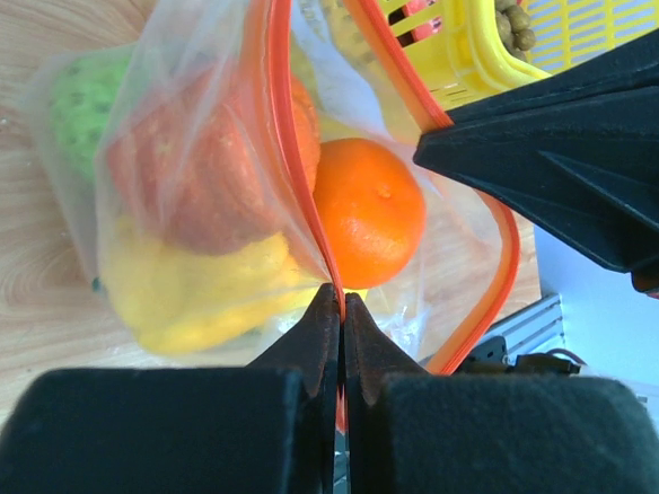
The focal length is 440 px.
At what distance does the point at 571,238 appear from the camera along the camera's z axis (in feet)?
0.46

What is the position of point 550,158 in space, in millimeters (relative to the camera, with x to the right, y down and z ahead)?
(62, -25, 122)

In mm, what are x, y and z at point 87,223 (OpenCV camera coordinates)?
(-166, -16, 305)

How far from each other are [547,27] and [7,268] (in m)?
0.65

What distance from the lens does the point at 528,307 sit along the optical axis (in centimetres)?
71.1

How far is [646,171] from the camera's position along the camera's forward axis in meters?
0.12

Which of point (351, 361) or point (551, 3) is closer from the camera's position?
point (351, 361)

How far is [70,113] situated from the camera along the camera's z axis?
0.939ft

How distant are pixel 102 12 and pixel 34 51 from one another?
0.185 ft

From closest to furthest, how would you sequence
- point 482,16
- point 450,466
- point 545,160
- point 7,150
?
point 450,466
point 545,160
point 482,16
point 7,150

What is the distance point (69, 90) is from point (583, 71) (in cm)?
30.2

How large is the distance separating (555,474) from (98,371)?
0.114ft

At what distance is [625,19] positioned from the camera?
508mm

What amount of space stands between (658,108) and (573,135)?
0.74 inches

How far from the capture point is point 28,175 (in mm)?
287

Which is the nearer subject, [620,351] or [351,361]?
[351,361]

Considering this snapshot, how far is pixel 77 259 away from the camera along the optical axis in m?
0.30

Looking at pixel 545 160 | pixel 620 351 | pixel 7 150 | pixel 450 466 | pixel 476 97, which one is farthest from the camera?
pixel 620 351

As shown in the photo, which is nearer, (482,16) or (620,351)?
(482,16)

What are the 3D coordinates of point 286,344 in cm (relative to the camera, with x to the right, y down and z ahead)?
(-0.9, 2.1, 9.5)

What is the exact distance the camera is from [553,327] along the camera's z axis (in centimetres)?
76.4

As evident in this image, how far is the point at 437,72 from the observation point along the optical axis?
22.8 centimetres

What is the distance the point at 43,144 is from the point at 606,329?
82.5cm
